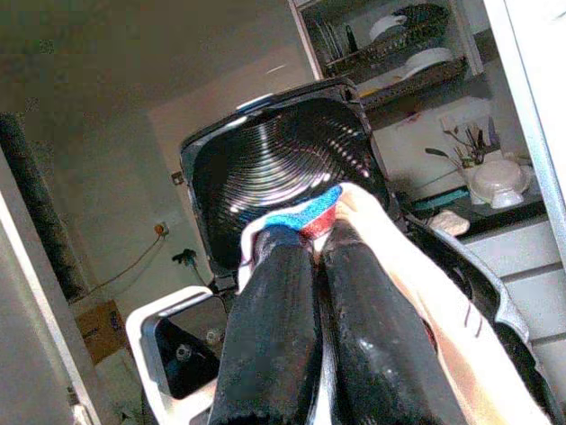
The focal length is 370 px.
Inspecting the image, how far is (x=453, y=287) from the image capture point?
4.07 inches

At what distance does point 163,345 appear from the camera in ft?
0.53

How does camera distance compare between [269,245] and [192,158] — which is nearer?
[269,245]

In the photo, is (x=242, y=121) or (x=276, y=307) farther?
(x=242, y=121)

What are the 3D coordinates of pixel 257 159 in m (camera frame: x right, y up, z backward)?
(-0.062, 0.129, -0.890)

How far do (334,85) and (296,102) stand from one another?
96mm

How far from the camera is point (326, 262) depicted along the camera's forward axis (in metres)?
0.08

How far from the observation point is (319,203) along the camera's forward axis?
0.329ft

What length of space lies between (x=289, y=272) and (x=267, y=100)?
32.99 inches

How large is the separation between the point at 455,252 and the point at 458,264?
29 millimetres

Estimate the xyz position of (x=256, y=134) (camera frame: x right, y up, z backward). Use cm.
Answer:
(-6.6, 19.0, -88.7)

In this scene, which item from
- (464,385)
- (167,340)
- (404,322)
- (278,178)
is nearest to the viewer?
(404,322)

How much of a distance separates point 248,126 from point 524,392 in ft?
2.79

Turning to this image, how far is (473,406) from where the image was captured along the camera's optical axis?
8.4 centimetres

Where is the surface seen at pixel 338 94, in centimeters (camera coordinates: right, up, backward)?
(13.0, 27.5, -84.9)

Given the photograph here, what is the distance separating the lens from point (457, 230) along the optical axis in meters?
1.23

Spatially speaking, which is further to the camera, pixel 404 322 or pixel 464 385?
pixel 464 385

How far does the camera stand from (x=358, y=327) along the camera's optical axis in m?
0.06

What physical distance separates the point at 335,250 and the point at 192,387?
0.12m

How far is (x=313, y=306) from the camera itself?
0.07m

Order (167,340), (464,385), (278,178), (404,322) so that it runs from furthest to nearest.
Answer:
(278,178), (167,340), (464,385), (404,322)

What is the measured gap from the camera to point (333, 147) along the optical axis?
860 mm
